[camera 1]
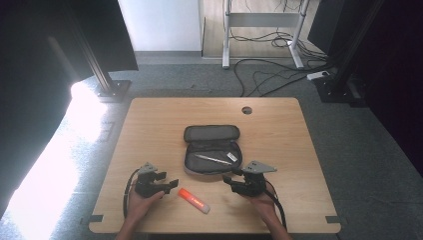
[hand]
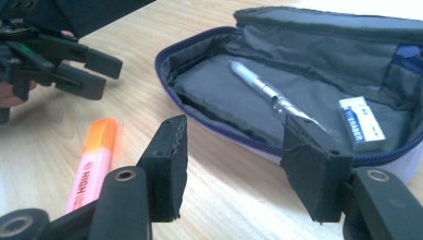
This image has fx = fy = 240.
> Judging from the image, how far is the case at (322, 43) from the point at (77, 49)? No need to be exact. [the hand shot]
260 millimetres
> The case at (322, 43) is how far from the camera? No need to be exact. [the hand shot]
218 millimetres
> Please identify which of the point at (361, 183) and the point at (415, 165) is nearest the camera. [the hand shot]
the point at (361, 183)
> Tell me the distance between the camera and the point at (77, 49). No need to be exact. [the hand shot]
269 millimetres
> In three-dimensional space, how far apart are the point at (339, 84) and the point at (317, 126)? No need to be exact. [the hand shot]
142 millimetres
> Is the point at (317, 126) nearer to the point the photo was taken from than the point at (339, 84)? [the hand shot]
yes
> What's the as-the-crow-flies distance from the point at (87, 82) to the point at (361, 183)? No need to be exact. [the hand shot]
224 millimetres
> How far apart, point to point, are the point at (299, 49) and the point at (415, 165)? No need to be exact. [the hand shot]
140 millimetres
